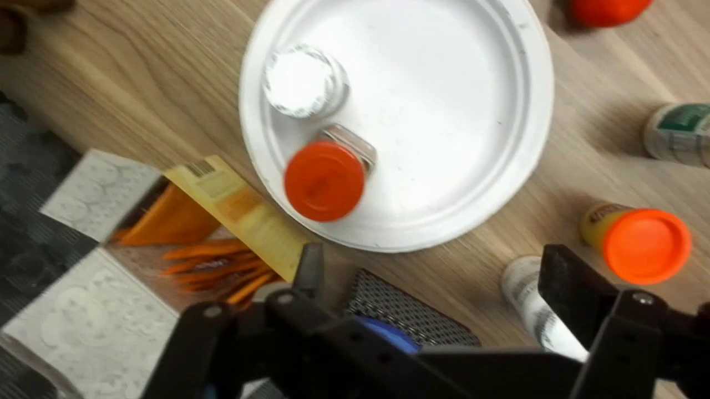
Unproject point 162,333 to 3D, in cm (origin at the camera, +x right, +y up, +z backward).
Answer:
(-12.5, -8.4, -26.1)

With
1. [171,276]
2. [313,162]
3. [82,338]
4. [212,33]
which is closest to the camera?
[313,162]

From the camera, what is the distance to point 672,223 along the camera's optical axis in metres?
0.262

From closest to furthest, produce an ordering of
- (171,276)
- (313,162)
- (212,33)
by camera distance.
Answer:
1. (313,162)
2. (171,276)
3. (212,33)

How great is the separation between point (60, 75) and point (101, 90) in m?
0.033

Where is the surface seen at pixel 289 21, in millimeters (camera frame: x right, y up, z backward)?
(-47, 126, -282)

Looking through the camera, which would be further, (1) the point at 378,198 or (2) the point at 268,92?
(1) the point at 378,198

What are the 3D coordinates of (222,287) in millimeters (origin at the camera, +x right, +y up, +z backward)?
(-89, -57, -269)

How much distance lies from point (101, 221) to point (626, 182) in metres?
0.369

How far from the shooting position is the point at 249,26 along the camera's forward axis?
0.982 feet

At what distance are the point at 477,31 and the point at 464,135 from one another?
7.3 cm

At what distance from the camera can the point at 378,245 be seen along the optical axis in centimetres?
31.3

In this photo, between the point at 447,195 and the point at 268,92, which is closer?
the point at 268,92

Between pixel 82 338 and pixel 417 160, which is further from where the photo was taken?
pixel 417 160

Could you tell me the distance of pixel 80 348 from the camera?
0.796ft

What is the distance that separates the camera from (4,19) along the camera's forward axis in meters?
0.287

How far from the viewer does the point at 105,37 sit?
12.10 inches

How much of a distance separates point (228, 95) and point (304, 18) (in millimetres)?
82

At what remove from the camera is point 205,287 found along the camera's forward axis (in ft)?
0.907

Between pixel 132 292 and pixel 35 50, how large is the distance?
0.687ft

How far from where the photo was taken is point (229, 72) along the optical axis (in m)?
0.308

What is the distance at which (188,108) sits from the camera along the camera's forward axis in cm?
31.6

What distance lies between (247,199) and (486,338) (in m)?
0.229
